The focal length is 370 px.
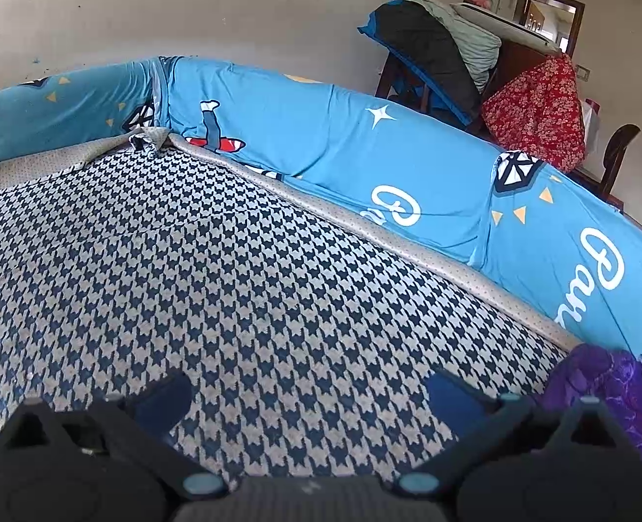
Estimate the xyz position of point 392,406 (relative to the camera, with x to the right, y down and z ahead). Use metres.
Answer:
(0.064, 0.127, 0.302)

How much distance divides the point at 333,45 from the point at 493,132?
773 millimetres

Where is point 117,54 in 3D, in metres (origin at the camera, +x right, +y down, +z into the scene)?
(-0.631, -0.667, 0.891)

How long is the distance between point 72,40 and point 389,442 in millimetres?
1248

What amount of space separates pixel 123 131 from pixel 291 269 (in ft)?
1.741

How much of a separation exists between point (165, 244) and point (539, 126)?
1.285 m

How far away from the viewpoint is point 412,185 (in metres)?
0.495

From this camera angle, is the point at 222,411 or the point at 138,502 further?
the point at 222,411

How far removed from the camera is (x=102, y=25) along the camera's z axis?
2.629 ft

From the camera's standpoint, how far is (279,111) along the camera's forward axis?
577 mm

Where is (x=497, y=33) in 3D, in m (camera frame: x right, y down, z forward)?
(0.666, -0.872, 1.067)

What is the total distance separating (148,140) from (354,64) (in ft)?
4.186

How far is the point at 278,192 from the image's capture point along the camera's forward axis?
55.2 cm

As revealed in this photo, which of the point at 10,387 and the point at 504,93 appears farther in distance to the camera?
the point at 504,93

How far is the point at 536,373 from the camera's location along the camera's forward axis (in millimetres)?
349

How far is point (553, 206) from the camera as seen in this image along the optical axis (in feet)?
1.325

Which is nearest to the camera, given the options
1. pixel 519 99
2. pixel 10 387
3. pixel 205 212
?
pixel 10 387

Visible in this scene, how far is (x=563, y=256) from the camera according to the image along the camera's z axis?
40.2 cm

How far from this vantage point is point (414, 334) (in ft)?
1.222

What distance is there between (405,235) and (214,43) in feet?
3.482

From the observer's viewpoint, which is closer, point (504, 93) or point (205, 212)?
point (205, 212)

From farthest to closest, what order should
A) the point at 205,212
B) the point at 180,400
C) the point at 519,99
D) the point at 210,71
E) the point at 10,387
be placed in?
the point at 519,99 > the point at 210,71 > the point at 205,212 > the point at 10,387 > the point at 180,400

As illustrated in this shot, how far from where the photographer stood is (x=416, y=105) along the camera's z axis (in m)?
1.472
